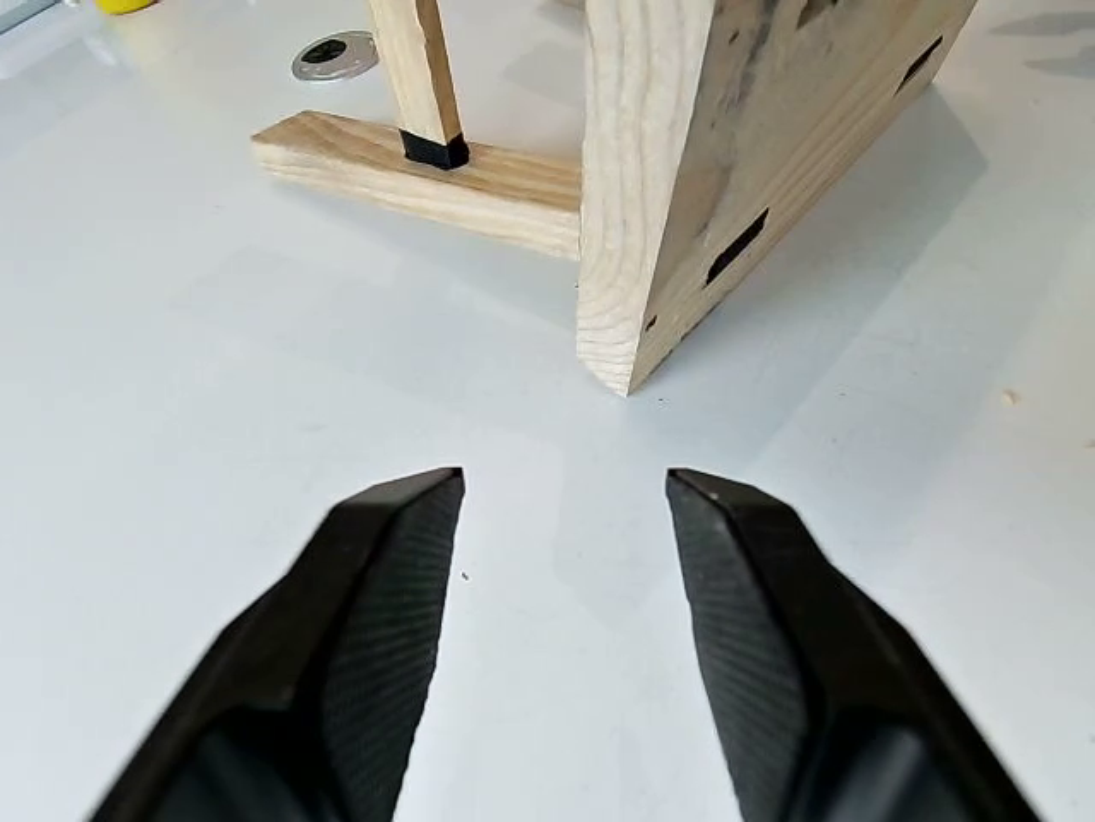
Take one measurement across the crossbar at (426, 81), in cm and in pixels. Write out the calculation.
True size ≈ 2.5 cm
Endpoints: (391, 89), (450, 76)
Apparent size = √((450 - 391)² + (89 - 76)²) = 60 px
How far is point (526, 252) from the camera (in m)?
0.226
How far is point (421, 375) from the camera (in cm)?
20.0
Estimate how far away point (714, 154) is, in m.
0.118
